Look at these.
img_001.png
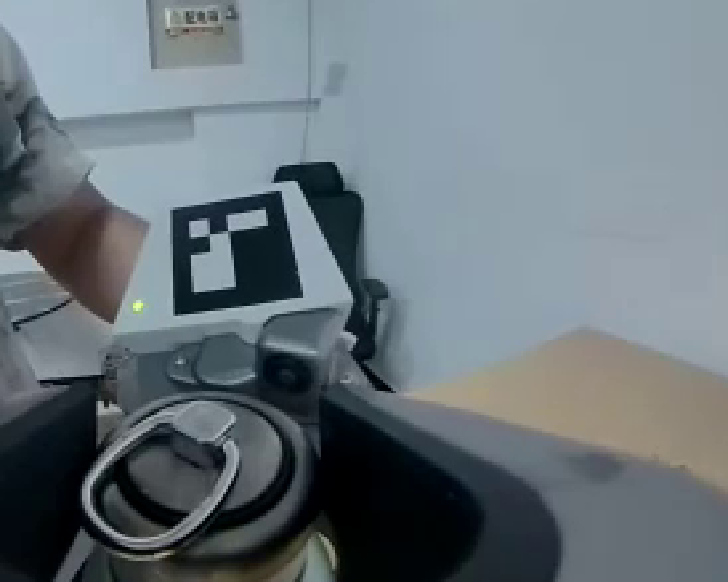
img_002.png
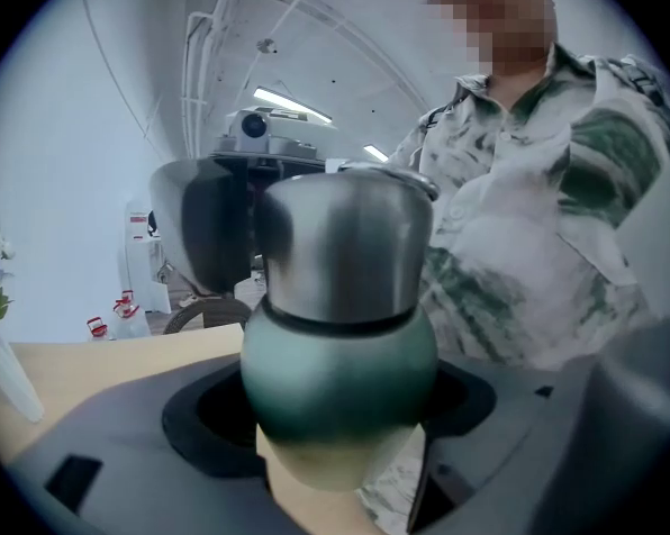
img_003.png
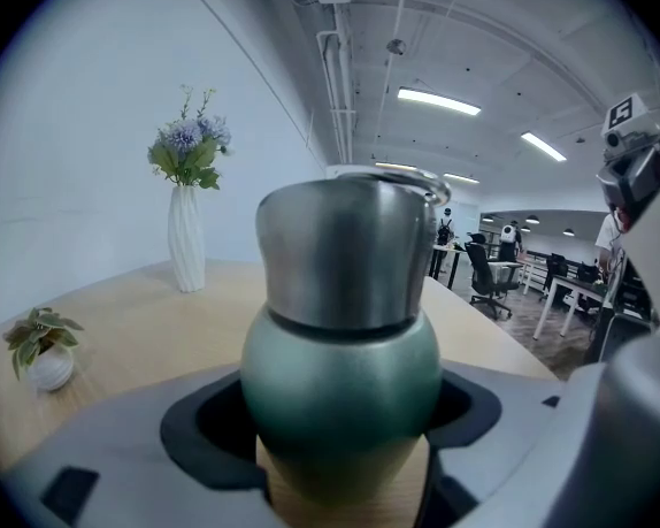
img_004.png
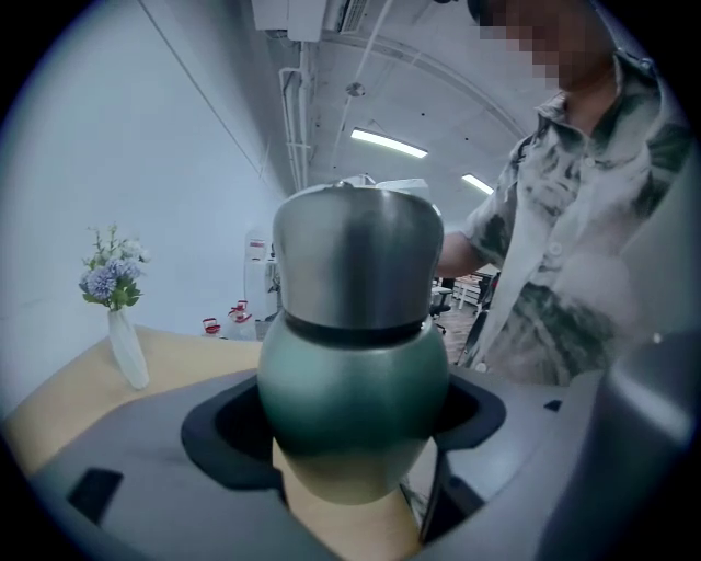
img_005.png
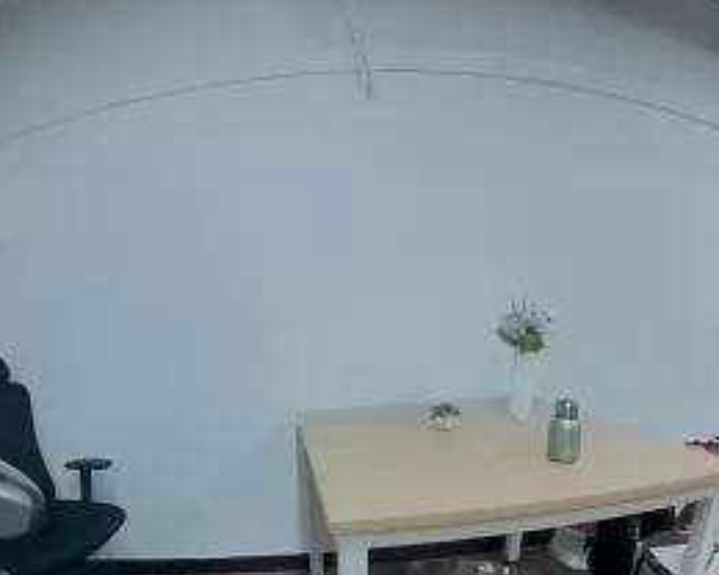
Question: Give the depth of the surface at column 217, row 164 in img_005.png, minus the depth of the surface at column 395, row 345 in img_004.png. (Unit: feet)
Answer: 5.5 feet

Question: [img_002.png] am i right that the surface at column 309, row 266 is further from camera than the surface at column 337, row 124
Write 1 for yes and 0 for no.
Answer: 0

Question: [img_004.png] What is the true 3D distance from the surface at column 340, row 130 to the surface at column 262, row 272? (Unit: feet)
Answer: 8.5 feet

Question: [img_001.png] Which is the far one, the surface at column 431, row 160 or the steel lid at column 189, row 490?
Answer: the surface at column 431, row 160

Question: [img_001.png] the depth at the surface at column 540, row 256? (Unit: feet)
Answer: 3.9 feet

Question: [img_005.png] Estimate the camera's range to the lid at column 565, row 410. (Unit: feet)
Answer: 3.2 feet

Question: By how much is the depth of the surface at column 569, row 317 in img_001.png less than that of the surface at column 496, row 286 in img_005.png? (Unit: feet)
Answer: 2.6 feet

